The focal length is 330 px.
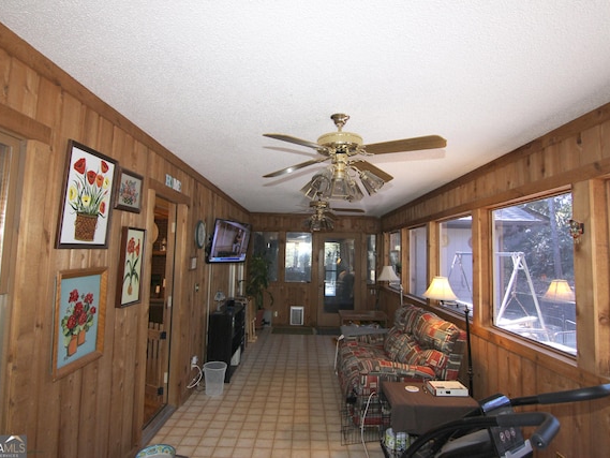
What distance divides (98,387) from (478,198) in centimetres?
342

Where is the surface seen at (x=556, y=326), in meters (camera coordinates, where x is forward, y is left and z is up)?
(2.44, -1.84, -0.71)

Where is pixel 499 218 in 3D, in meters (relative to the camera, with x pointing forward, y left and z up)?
(3.15, -1.83, 0.10)

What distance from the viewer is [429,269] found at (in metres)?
4.50

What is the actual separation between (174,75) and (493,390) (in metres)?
3.43

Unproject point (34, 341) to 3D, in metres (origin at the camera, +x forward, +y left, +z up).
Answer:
(1.50, 1.24, -0.52)

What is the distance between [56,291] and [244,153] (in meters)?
1.75

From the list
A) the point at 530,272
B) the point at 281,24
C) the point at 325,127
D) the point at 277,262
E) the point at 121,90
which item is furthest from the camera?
the point at 277,262

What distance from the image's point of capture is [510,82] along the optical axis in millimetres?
1629

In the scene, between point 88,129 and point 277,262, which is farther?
point 277,262

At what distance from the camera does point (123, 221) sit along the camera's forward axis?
2.22 m

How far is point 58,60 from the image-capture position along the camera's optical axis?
150 cm

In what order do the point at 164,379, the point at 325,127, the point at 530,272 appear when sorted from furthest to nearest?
the point at 164,379 > the point at 530,272 > the point at 325,127

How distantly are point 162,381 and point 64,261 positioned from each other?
2114mm

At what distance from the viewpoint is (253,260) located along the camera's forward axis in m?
6.69

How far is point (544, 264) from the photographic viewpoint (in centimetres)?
260

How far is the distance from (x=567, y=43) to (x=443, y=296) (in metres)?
2.42

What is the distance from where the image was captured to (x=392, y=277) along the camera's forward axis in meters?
5.13

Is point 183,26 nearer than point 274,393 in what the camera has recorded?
Yes

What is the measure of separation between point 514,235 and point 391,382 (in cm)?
167

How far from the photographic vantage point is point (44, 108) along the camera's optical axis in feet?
4.99

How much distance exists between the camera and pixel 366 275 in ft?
24.0

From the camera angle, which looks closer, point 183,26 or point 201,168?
point 183,26
